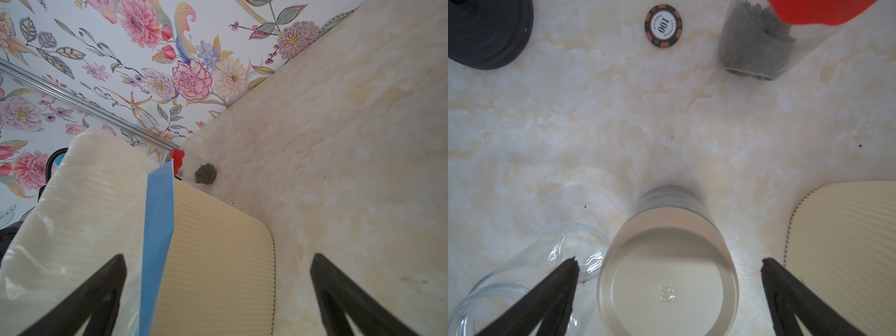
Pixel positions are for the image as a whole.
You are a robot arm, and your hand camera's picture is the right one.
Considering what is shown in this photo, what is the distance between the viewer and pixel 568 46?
0.201m

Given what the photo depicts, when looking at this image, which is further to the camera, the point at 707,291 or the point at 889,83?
the point at 889,83

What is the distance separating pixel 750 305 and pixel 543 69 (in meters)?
0.346

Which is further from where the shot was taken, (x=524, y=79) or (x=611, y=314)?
(x=524, y=79)

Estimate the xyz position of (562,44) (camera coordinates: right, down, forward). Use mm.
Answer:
(-118, -126, 201)

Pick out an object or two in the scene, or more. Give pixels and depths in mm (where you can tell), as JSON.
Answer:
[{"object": "clear lidless jar", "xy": [500, 294]}, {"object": "poker chip", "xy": [662, 25], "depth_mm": 196}, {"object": "red-capped jar", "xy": [756, 43], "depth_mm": 128}, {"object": "beige lid", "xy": [667, 288], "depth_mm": 105}]

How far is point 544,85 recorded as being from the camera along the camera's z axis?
20.6 centimetres

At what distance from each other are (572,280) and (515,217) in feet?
0.618

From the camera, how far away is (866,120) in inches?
8.03

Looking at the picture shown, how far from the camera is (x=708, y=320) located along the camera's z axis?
0.107m

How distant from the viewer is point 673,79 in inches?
8.00

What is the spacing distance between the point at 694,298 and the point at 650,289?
25 mm

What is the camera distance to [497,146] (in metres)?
0.213

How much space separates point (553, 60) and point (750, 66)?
0.204 meters

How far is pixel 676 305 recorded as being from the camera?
10.7 centimetres

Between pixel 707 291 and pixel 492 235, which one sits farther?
pixel 492 235

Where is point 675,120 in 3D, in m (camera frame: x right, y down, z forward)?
(0.003, -0.049, 0.208)

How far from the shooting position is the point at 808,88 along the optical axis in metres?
0.202
